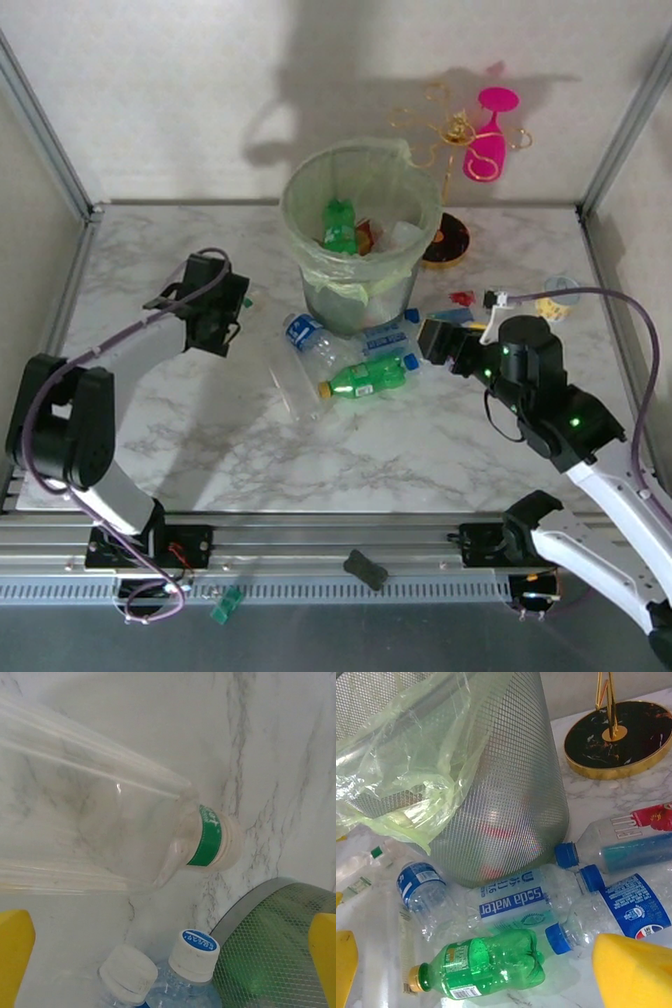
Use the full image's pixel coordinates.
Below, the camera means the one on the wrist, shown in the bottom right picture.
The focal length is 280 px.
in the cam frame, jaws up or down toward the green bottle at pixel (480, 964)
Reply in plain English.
The answer is down.
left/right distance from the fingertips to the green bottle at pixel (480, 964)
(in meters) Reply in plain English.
It comes to 0.006 m right.
